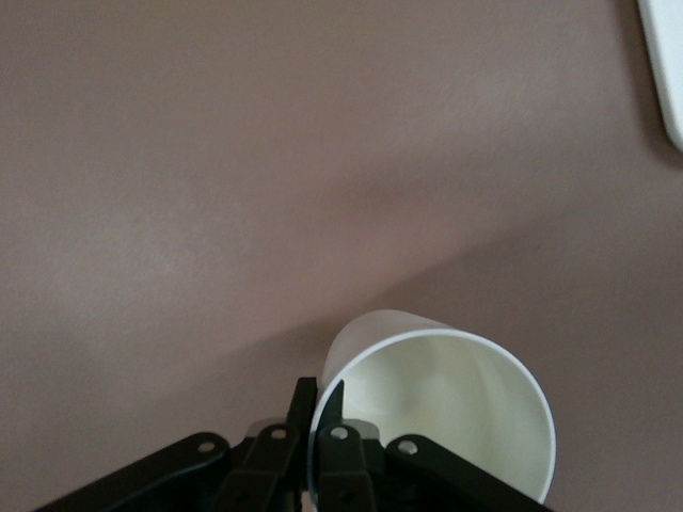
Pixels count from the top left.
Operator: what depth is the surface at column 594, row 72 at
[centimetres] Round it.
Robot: Around 25 centimeters.
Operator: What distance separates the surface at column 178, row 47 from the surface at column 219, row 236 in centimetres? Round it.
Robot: Around 11 centimeters, point to point.
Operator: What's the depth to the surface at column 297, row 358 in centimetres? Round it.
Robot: It's roughly 26 centimeters from the lens.
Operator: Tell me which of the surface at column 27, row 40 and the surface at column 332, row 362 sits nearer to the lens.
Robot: The surface at column 332, row 362 is closer.
